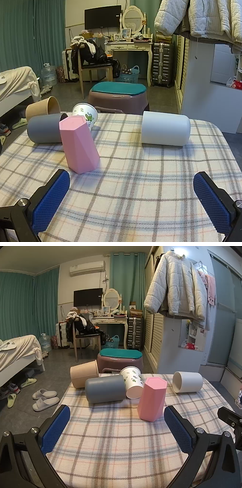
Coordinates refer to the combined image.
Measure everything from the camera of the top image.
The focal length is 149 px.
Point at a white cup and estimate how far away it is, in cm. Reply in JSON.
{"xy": [164, 128], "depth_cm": 29.9}
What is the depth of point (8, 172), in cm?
24.3
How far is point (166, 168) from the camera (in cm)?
27.4
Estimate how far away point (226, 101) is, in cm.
108.1
